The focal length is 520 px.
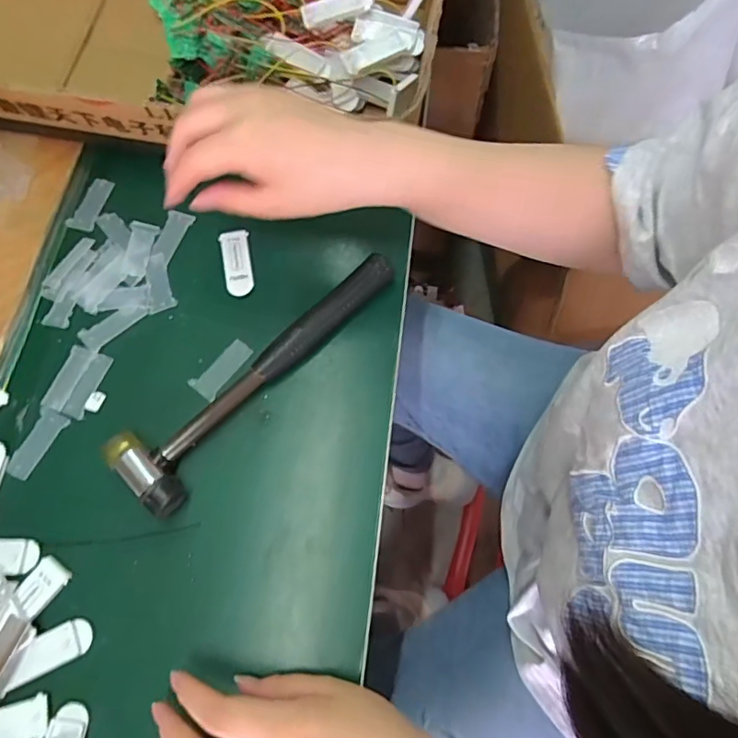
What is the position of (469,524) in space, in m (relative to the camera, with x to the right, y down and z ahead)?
(0.175, 0.269, 0.902)

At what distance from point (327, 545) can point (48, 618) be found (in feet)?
0.57

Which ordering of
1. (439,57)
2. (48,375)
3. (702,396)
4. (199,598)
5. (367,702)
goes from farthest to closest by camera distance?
(439,57)
(48,375)
(199,598)
(367,702)
(702,396)

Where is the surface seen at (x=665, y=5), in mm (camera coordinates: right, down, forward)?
(512, -627, 897)

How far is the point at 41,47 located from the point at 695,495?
71.7cm

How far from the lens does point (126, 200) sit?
0.43 meters

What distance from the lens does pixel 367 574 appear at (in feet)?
1.06

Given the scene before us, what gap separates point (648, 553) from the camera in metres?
0.25

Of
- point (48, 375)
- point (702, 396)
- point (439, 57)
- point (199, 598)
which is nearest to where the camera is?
point (702, 396)

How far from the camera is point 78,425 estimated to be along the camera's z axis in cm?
36.1

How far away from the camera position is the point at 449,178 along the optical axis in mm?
321

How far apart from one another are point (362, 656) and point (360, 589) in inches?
1.57

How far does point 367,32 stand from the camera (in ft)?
1.40

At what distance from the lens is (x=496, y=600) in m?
0.53

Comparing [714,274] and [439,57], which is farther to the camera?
[439,57]

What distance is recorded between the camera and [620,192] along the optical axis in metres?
0.33

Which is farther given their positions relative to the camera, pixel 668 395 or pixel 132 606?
pixel 132 606

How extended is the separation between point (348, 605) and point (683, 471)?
202 mm

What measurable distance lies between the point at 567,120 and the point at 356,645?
2.539 ft

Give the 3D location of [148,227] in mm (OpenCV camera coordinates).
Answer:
(-176, -113, 414)

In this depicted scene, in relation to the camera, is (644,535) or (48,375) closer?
(644,535)

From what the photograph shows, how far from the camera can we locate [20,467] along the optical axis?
1.146ft

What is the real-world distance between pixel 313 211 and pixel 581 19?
91.6 cm
